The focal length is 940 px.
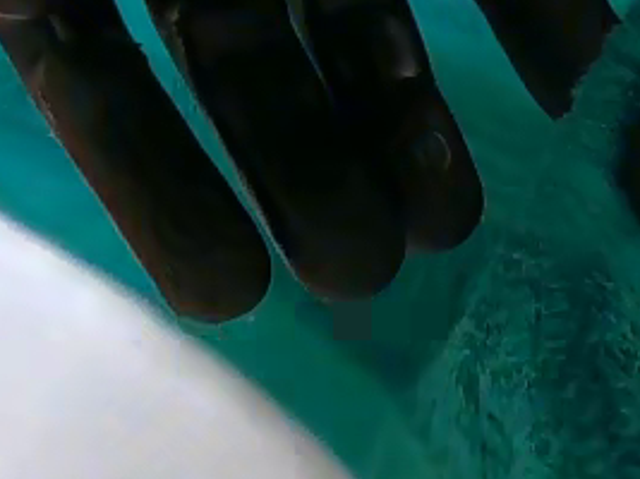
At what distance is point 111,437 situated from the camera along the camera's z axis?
0.800 ft

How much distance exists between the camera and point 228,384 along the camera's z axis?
0.240 m

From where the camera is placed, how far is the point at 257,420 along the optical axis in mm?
234

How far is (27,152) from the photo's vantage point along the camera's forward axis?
28.8 cm

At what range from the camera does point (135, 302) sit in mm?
257

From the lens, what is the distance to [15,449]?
251 millimetres

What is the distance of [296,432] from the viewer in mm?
229
